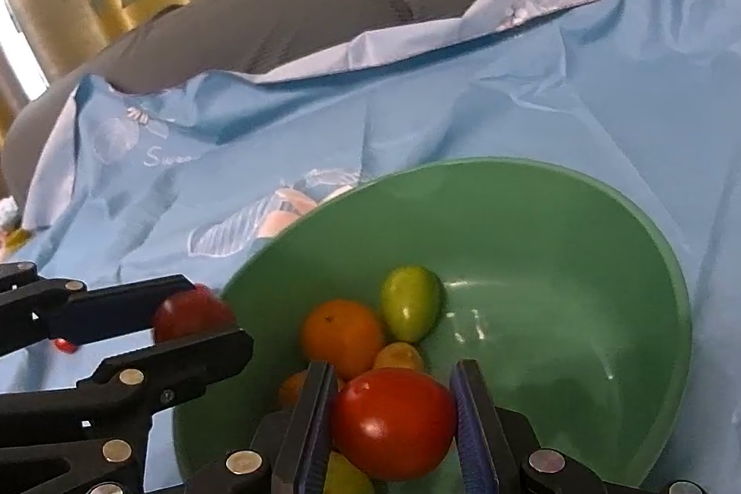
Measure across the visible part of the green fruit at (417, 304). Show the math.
Physical size ≈ 3.5 cm
Edges: (379, 303), (443, 306)
Size in the image = √((443 - 379)² + (306 - 303)²) = 64 px
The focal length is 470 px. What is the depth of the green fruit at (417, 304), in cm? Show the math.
Distance = focal length × physical size / size in the image = 470 × 3.5 / 64 = 25.7 cm
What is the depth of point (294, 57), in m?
0.578
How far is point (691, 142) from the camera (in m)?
0.314
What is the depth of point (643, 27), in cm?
44.1
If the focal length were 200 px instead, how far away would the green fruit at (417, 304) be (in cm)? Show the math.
Distance = focal length × physical size / size in the image = 200 × 3.5 / 64 = 10.9 cm
